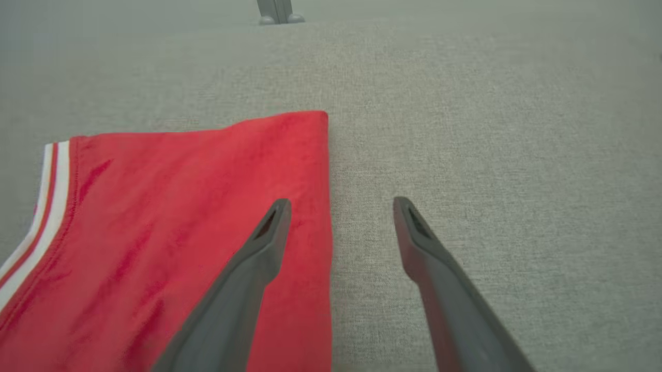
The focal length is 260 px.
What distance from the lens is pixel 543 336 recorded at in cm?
14.0

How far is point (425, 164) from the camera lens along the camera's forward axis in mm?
193

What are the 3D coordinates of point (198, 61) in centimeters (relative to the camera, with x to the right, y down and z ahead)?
(-14.8, -13.9, 28.3)

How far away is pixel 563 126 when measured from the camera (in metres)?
0.205

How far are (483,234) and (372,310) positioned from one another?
0.088 m

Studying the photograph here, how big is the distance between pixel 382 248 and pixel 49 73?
45.7cm

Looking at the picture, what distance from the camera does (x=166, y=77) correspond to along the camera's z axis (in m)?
0.272

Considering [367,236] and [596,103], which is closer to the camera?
[367,236]

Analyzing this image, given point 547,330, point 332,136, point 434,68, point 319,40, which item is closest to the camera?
point 547,330

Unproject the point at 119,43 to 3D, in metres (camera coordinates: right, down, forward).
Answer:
(-0.282, -0.190, 0.329)

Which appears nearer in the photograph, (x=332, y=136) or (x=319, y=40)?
(x=332, y=136)

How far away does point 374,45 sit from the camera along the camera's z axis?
0.279m

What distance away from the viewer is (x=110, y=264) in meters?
0.149

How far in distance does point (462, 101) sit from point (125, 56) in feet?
1.281

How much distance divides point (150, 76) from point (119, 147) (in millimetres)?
130

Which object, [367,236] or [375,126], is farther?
[375,126]

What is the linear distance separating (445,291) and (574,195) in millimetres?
182

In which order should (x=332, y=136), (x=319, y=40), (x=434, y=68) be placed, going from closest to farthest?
(x=332, y=136), (x=434, y=68), (x=319, y=40)

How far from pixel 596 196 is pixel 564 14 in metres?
0.278

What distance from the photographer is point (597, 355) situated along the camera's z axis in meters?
0.134

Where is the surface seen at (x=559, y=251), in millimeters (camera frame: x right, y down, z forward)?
(147, 43, 159)

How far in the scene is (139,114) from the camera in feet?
0.797

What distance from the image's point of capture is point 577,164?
0.616 feet
